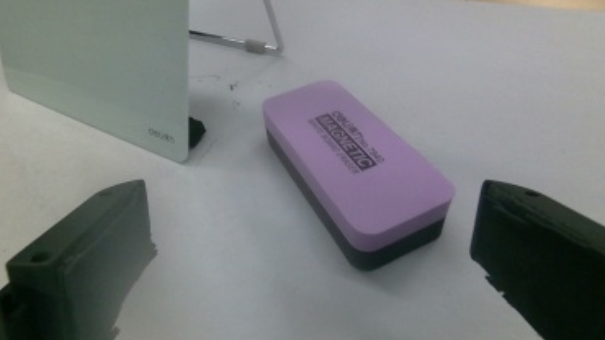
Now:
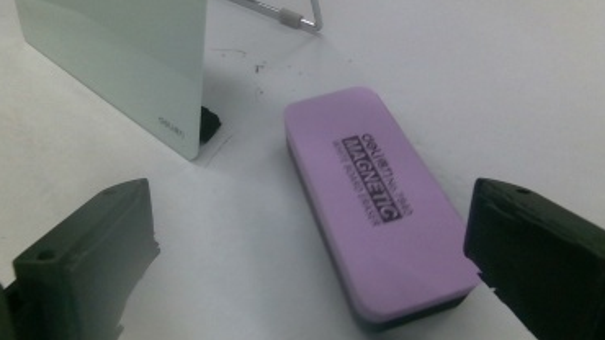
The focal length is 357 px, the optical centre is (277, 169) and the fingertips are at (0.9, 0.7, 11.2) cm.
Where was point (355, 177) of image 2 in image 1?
[332, 142]
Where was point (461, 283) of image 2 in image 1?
[436, 200]
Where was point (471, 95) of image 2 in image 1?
[418, 84]
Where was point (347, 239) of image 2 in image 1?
[333, 186]
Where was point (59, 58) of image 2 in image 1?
[45, 98]
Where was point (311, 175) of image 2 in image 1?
[294, 146]
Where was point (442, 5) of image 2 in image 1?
[381, 24]
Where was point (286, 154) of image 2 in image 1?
[268, 145]
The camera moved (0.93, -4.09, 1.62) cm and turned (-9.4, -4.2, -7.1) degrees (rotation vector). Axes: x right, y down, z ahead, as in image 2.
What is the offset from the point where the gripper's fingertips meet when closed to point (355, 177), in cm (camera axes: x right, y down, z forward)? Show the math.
Same point in image 1: (332, 142)
Lens distortion: small
With the camera's turn undone = (332, 142) rotated by (9.4, 4.2, 7.1) degrees = (368, 90)
Disparity in y = 90 - 177 = -87 px
Pixels from centre = 90 - 169 = -79 px
Depth = (focal length * move down - pixels from centre * move ahead) / disparity = (357 * (-4.09) - (-79) * 1.62) / (-87) = (-1460.13 - (-127.98)) / (-87) = -1332.15 / (-87) = 15.3 cm
Right of the camera = (x - centre x) * depth / focal length = (355 - 277) * 15.3 / 357 = 3.3 cm
Down from the camera = (y - centre y) * depth / focal length = (177 - 169) * 15.3 / 357 = 0.3 cm
From the fingertips = (right, down, depth) - fingertips = (3.3, 0.3, 15.3) - (0.9, 0.7, 11.2) = (2.4, -0.4, 4.1) cm
Between the fingers? no
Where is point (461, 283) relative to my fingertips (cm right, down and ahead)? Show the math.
Same point in image 1: (436, 200)
Lens distortion: small
With the camera's turn undone = (436, 200) rotated by (9.4, 4.2, 7.1) degrees = (466, 163)
Disparity in y = 163 - 283 = -120 px
Pixels from centre = 163 - 169 = -6 px
Depth = (focal length * move down - pixels from centre * move ahead) / disparity = (357 * (-4.09) - (-6) * 1.62) / (-120) = (-1460.13 - (-9.72)) / (-120) = -1450.41 / (-120) = 12.1 cm
Right of the camera = (x - centre x) * depth / focal length = (461 - 277) * 12.1 / 357 = 6.2 cm
Down from the camera = (y - centre y) * depth / focal length = (283 - 169) * 12.1 / 357 = 3.9 cm
From the fingertips = (right, down, depth) - fingertips = (6.2, 3.9, 12.1) - (0.9, 0.7, 11.2) = (5.3, 3.2, 0.9) cm
Between the fingers? no
